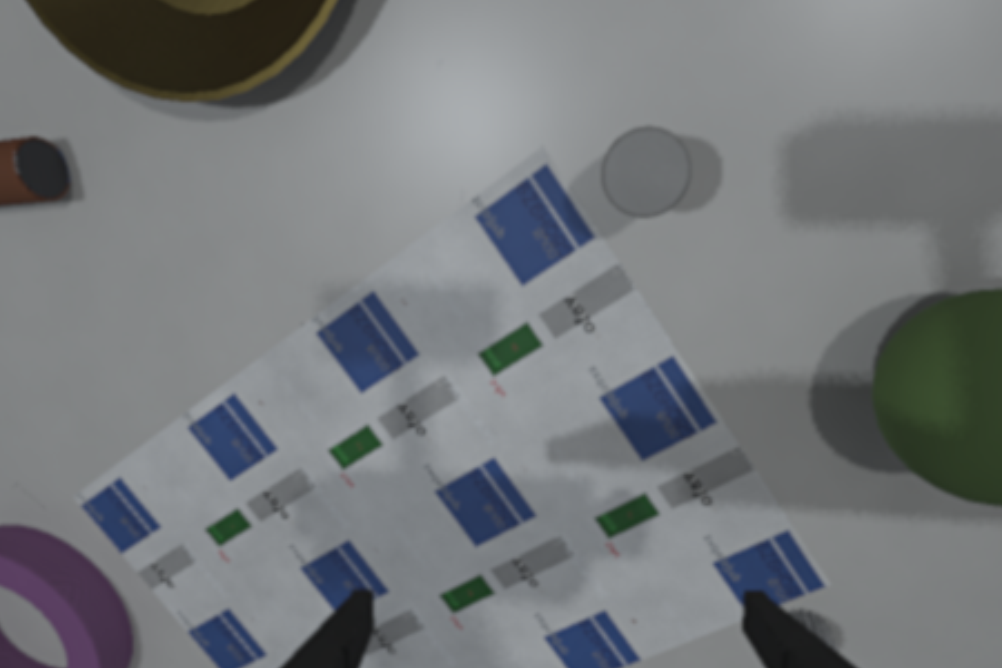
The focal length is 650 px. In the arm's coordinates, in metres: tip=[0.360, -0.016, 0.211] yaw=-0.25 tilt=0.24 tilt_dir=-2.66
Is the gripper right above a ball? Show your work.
Ball: at (983, 397)
Going straight down, the gripper lands at: (590, 426)
Gap right in the image ≈ 0.108 m
Gap up in the image ≈ 0.044 m
Image right, in the arm's axes = (cos(yaw), sin(yaw)) = (cos(-0.25), sin(-0.25)) = (0.969, -0.247)
Image up, in the arm's axes = (-sin(yaw), cos(yaw)) = (0.247, 0.969)
Move = gap right × image right + gap up × image up = 0.108 × (0.969, -0.247) + 0.044 × (0.247, 0.969) = (0.116, 0.016) m
New position = tip + move = (0.360, -0.016) + (0.116, 0.016) = (0.476, 0.000) m
Distance to move = √(0.116² + 0.016²) = 0.117 m
Lined up (within 0.02 m)? 0.117 ≥ 0.02, so no
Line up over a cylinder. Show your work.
Cylinder: at (646, 172)
Going straight down, the gripper lands at: (590, 426)
Gap right in the image ≈ 0.016 m
Gap up in the image ≈ 0.102 m
Image right, in the arm's axes = (cos(yaw), sin(yaw)) = (cos(-0.25), sin(-0.25)) = (0.969, -0.247)
Image up, in the arm's axes = (-sin(yaw), cos(yaw)) = (0.247, 0.969)
Move = gap right × image right + gap up × image up = 0.016 × (0.969, -0.247) + 0.102 × (0.247, 0.969) = (0.041, 0.095) m
New position = tip + move = (0.360, -0.016) + (0.041, 0.095) = (0.401, 0.079) m
Distance to move = √(0.041² + 0.095²) = 0.103 m
Lined up to begin with (within 0.02 m)? 0.103 ≥ 0.02, so no
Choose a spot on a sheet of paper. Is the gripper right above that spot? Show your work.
Sheet of paper: at (457, 484)
Going straight down, the gripper lands at: (590, 426)
Gap right in the image ≈ -0.057 m
Gap up in the image ≈ -0.032 m
Image right, in the arm's axes = (cos(yaw), sin(yaw)) = (cos(-0.25), sin(-0.25)) = (0.969, -0.247)
Image up, in the arm's axes = (-sin(yaw), cos(yaw)) = (0.247, 0.969)
Move = gap right × image right + gap up × image up = -0.057 × (0.969, -0.247) + (-0.032) × (0.247, 0.969) = (-0.063, -0.017) m
New position = tip + move = (0.360, -0.016) + (-0.063, -0.017) = (0.297, -0.033) m
Distance to move = √((-0.063)² + (-0.017)²) = 0.065 m
Lined up (within 0.02 m)? 0.065 ≥ 0.02, so no
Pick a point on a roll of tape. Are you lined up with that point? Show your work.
Roll of tape: at (61, 597)
Going straight down, the gripper lands at: (590, 426)
Gap right in the image ≈ -0.258 m
Gap up in the image ≈ -0.104 m
Image right, in the arm's axes = (cos(yaw), sin(yaw)) = (cos(-0.25), sin(-0.25)) = (0.969, -0.247)
Image up, in the arm's axes = (-sin(yaw), cos(yaw)) = (0.247, 0.969)
Move = gap right × image right + gap up × image up = -0.258 × (0.969, -0.247) + (-0.104) × (0.247, 0.969) = (-0.276, -0.037) m
New position = tip + move = (0.360, -0.016) + (-0.276, -0.037) = (0.084, -0.053) m
Distance to move = √((-0.276)² + (-0.037)²) = 0.278 m
Lined up (within 0.02 m)? 0.278 ≥ 0.02, so no
